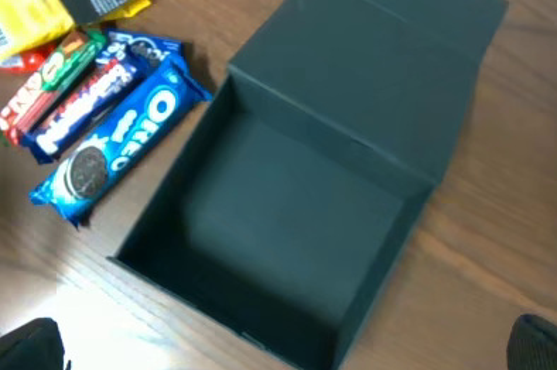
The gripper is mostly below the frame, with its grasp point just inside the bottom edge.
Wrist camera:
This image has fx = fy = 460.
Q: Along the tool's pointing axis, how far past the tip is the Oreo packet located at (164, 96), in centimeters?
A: 33.9 cm in the pointing direction.
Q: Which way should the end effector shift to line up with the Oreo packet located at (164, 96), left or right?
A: That's left.
